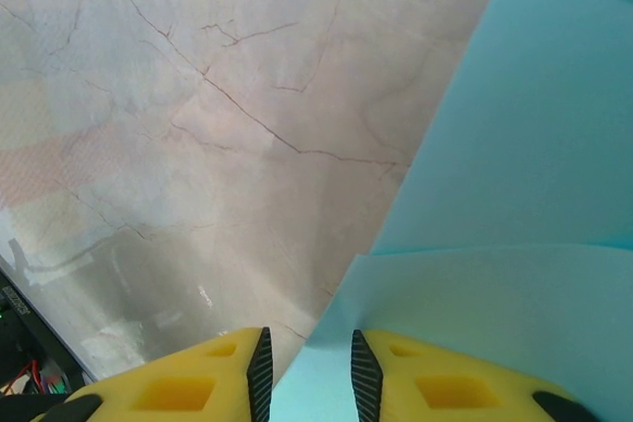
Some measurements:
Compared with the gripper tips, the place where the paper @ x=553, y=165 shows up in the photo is higher.
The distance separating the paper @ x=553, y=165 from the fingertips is 6.1 centimetres.
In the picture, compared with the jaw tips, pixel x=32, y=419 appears lower.
